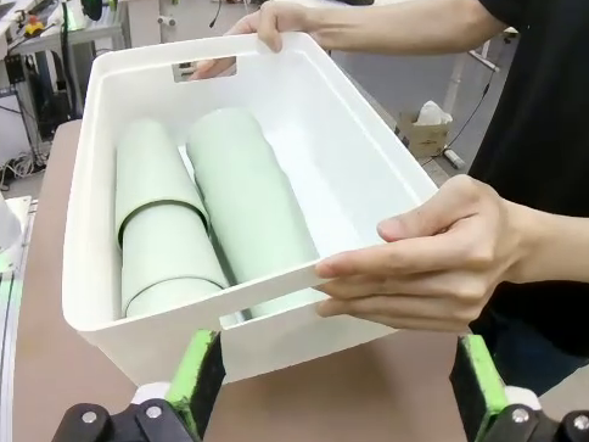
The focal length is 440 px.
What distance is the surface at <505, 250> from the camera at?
Approximately 0.245 metres.
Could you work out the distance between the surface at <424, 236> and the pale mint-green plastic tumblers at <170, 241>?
Around 0.183 metres.
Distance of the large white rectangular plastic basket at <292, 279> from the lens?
The large white rectangular plastic basket at <292, 279> sits about 0.252 metres away.
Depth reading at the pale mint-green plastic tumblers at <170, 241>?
The pale mint-green plastic tumblers at <170, 241> sits about 0.318 metres away.
